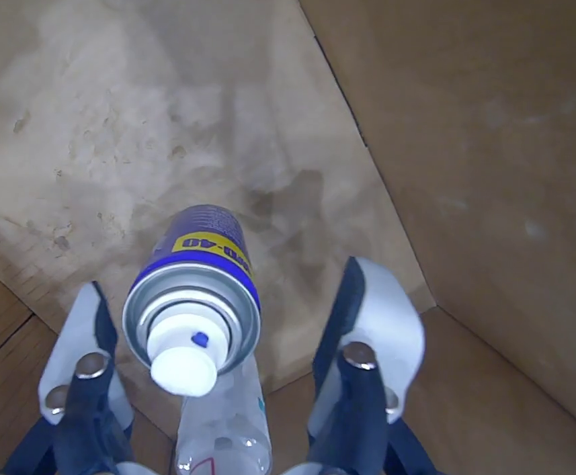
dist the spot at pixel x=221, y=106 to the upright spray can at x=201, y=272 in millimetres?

97 millimetres

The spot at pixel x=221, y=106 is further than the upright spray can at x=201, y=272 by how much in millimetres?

59 millimetres

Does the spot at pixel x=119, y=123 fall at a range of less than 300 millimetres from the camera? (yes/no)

yes

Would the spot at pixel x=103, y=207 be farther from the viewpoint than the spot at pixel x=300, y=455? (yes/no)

no

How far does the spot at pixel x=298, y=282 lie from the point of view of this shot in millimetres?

209 millimetres

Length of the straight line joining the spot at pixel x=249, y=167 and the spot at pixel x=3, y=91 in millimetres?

128 millimetres

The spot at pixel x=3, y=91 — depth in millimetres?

139 millimetres

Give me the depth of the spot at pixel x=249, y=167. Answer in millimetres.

177 millimetres

